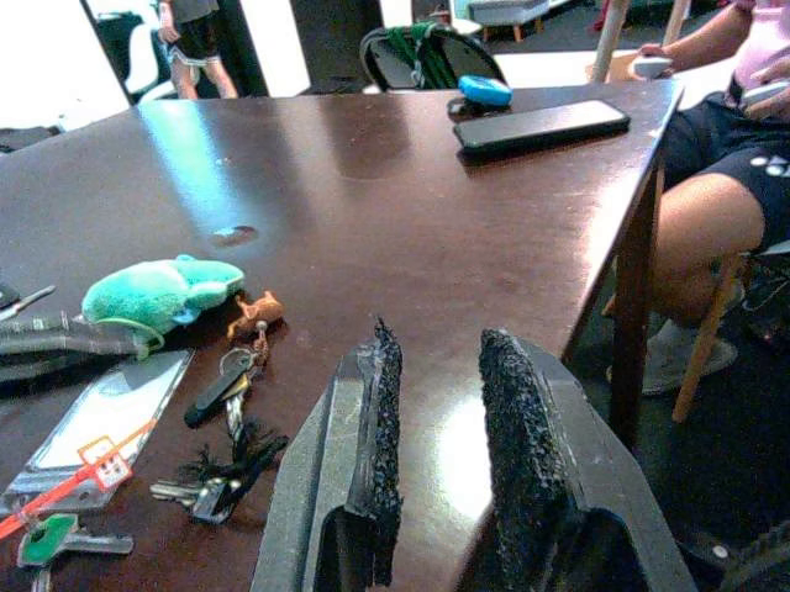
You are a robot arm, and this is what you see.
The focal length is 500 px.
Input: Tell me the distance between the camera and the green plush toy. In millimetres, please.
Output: 304
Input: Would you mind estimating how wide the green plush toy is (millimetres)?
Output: 47
